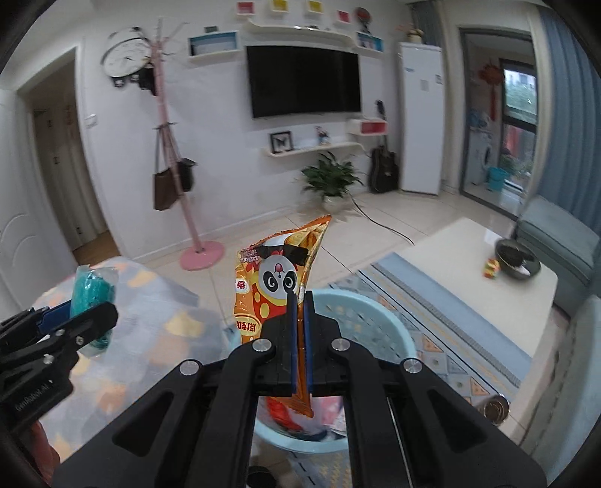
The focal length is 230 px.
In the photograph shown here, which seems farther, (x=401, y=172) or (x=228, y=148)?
(x=401, y=172)

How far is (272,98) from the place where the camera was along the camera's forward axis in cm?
150.3

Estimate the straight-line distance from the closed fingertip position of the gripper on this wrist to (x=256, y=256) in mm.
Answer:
50

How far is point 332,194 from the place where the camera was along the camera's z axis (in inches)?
75.21

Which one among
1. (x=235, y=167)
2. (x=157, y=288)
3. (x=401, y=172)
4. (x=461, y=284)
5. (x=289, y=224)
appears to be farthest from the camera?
(x=401, y=172)

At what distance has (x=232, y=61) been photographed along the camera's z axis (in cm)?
126.7

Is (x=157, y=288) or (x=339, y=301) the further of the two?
(x=339, y=301)

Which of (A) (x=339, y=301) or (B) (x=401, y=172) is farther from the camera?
(B) (x=401, y=172)

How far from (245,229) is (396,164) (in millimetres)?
1770

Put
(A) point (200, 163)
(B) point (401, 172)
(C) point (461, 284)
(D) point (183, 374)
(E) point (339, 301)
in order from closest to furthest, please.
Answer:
(D) point (183, 374)
(E) point (339, 301)
(C) point (461, 284)
(A) point (200, 163)
(B) point (401, 172)

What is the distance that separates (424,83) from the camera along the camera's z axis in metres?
1.624

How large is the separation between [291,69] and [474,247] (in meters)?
1.740

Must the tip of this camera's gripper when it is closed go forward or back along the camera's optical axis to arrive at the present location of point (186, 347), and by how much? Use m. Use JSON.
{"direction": "forward", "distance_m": 0.091}

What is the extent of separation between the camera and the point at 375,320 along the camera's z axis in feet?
1.150

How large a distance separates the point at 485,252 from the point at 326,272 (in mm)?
925

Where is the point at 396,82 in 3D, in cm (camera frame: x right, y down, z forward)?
(106.7, -180.4, 194.9)

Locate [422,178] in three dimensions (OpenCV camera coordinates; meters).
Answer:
(1.325, -0.724, 2.199)

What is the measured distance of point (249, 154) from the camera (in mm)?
1703

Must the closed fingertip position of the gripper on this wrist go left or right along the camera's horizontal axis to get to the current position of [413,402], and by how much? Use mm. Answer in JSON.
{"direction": "right", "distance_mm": 32}

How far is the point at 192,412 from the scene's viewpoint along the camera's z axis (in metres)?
0.051

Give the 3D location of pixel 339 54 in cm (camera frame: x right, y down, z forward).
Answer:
(34.4, -167.6, 150.7)

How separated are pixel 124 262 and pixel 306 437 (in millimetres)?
462

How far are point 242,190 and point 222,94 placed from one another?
0.812 metres

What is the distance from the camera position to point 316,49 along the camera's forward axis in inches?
55.58

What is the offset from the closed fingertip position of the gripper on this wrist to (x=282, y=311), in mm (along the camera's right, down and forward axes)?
(-12, 4, 7)

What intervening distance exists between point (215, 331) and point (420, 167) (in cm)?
251.5

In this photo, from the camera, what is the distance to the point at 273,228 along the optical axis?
6.268 feet
